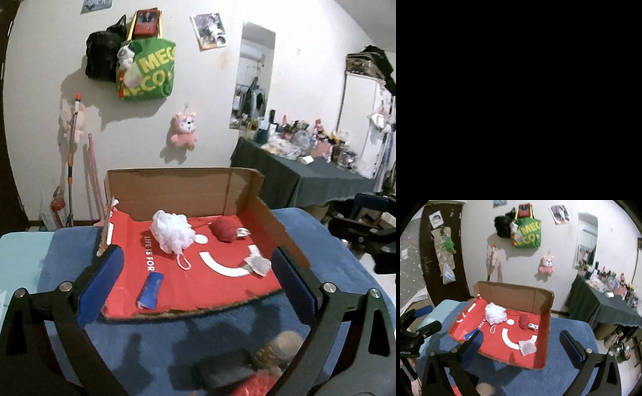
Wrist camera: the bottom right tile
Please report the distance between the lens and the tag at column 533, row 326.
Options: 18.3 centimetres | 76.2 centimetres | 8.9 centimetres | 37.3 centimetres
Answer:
37.3 centimetres
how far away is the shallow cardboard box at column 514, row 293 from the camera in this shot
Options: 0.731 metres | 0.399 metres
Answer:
0.399 metres
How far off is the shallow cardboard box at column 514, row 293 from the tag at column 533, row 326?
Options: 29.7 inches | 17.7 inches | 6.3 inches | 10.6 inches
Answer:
6.3 inches
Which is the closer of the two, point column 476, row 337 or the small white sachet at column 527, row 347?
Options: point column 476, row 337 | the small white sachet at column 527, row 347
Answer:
point column 476, row 337
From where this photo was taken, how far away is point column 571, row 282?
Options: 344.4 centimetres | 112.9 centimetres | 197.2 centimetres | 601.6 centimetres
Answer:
112.9 centimetres
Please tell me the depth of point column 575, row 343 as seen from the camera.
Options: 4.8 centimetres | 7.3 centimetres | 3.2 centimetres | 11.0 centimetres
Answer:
7.3 centimetres
